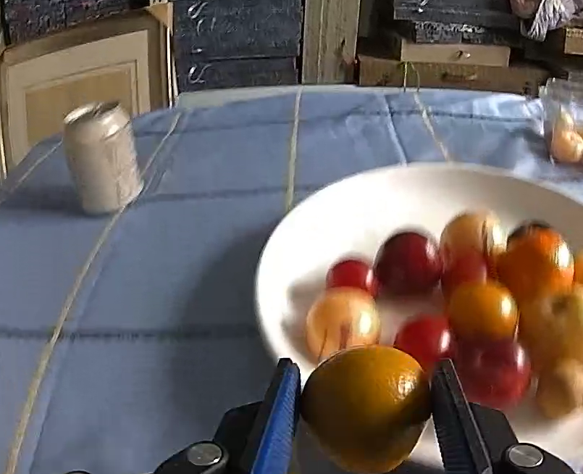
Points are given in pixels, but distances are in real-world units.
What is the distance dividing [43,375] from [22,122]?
129.0 cm

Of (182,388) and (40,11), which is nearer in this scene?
(182,388)

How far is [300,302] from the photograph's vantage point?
0.251 meters

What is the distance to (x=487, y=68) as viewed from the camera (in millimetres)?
1203

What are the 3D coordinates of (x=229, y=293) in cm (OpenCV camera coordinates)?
(-4.1, 3.6, 28.7)

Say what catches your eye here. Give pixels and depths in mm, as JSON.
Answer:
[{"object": "white bowl", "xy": [292, 236], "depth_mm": 279}, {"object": "yellow-orange fruit", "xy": [366, 408], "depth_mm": 104}]

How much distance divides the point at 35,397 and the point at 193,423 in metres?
0.106

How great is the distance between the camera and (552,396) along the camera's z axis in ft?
0.554

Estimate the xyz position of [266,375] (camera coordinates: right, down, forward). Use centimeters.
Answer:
(-1.5, 7.4, 23.2)

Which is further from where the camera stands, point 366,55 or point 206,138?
point 366,55

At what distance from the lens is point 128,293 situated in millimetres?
293

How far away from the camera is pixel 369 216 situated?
0.317m

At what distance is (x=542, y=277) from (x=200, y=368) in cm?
19.5

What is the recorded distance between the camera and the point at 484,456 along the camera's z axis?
7.2cm

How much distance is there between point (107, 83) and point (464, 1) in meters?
1.068

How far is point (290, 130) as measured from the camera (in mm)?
497

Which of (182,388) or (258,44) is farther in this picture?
(258,44)

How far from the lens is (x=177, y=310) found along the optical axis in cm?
27.8
